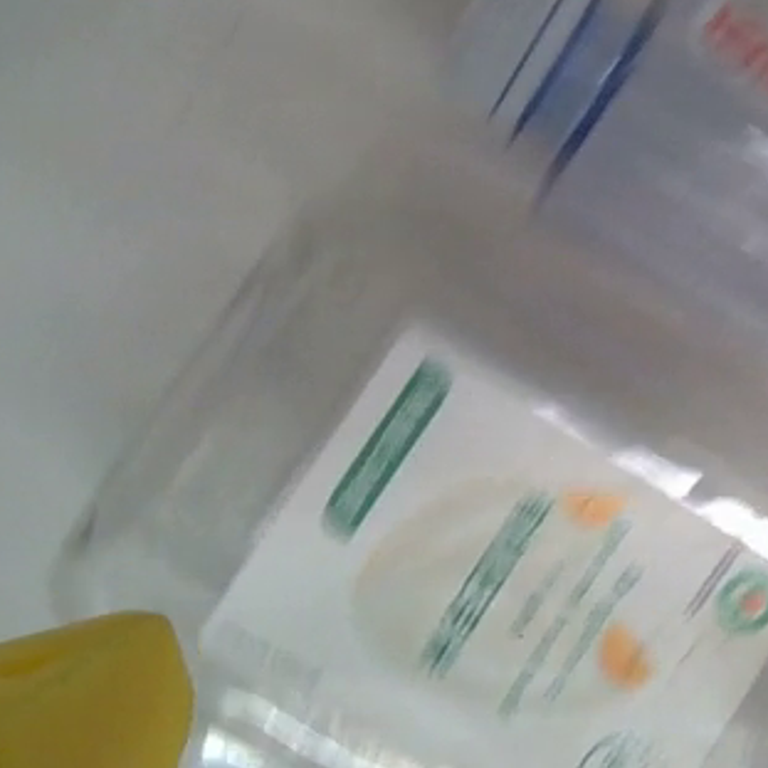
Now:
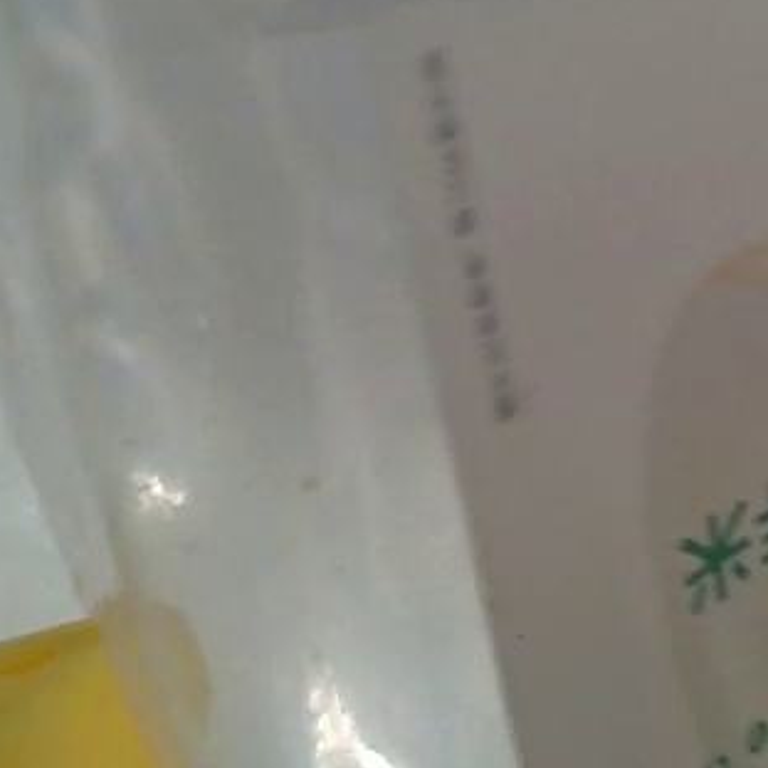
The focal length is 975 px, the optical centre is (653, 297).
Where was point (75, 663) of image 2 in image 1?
on the gripper
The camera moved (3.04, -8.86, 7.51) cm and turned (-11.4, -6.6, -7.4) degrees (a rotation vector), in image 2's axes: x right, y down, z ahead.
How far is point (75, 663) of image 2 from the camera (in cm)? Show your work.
Same point in image 1: it moves with the camera, so can't triangulate
Depth by eye ≈ 7.9 cm
